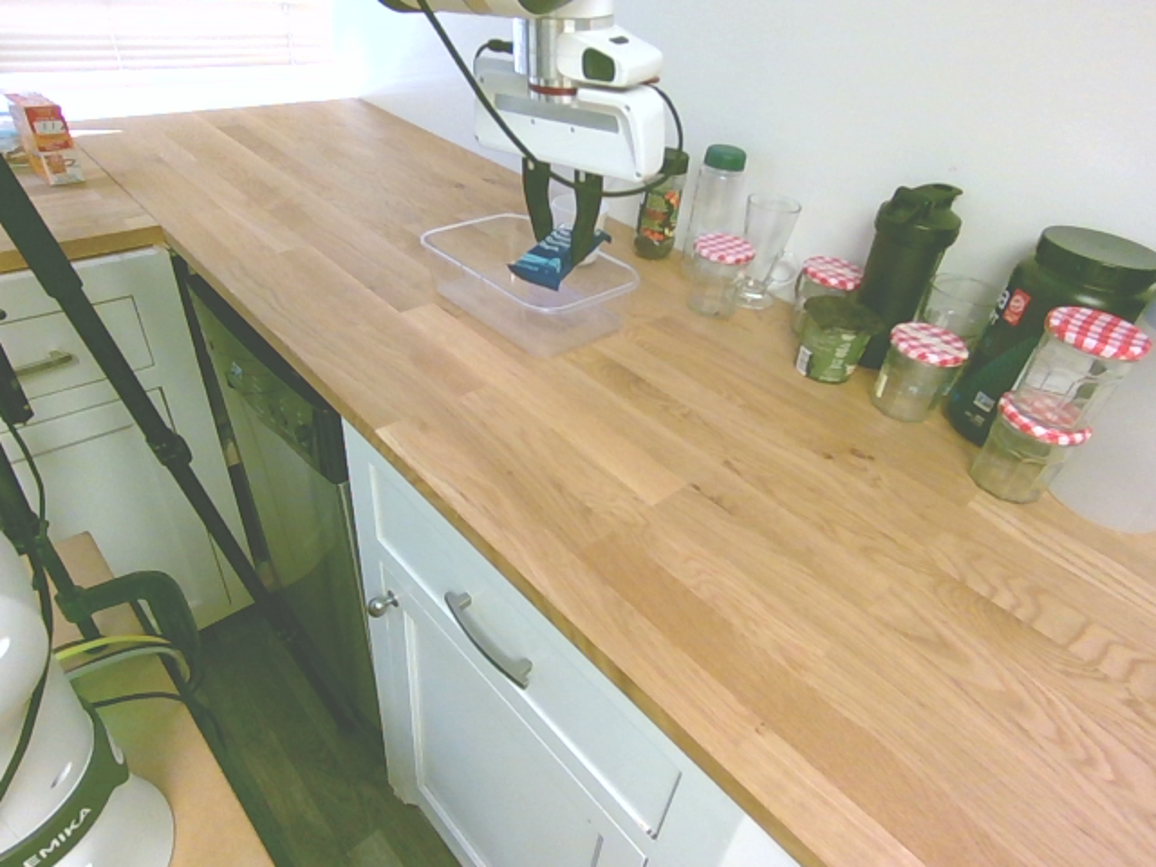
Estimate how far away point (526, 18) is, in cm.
57.9
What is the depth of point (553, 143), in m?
0.652
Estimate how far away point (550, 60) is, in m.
0.587
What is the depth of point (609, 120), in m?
0.610
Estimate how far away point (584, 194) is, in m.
0.668
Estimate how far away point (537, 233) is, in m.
0.725
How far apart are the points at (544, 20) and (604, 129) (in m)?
0.096
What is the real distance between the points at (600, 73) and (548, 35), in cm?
5.3
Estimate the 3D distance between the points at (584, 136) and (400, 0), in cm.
18.1
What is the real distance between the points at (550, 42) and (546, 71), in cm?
2.2
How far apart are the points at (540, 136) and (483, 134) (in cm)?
7.3
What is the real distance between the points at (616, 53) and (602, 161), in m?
0.090
